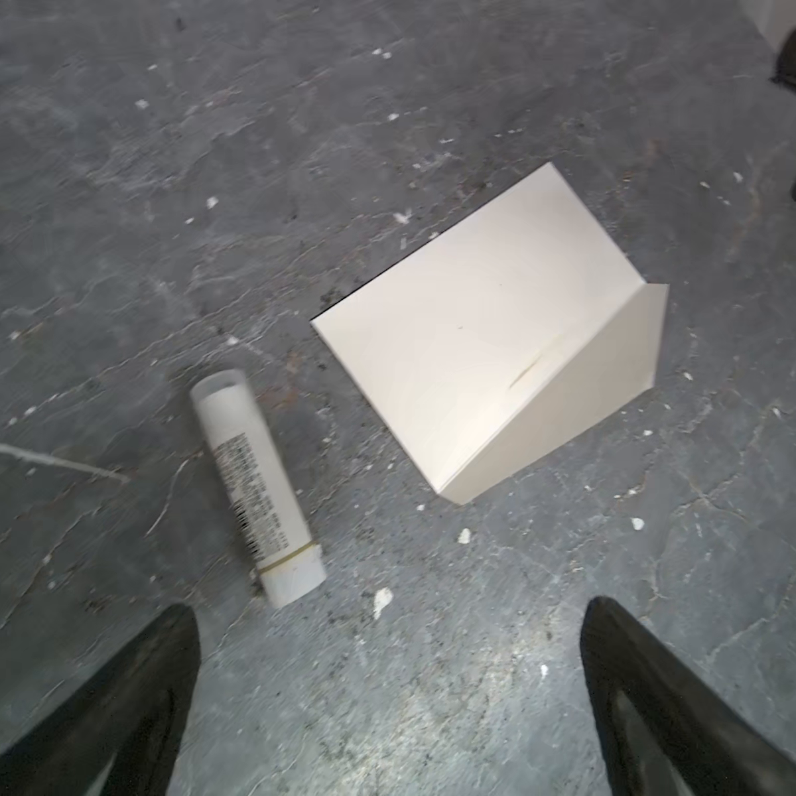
**After a horizontal flip of the image, would the envelope at (x=487, y=331) sit on the right side of the small white tube at (x=257, y=482)? Return JSON.**
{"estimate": "no"}

**Suppose the picture is spun 180°: on which side of the envelope at (x=487, y=331) does the small white tube at (x=257, y=482) land, right or left? Return JSON.**
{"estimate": "right"}

**In image coordinates where y increases downward, which object has the bigger y value: the envelope at (x=487, y=331) or the small white tube at (x=257, y=482)? Return JSON.**
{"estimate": "the small white tube"}

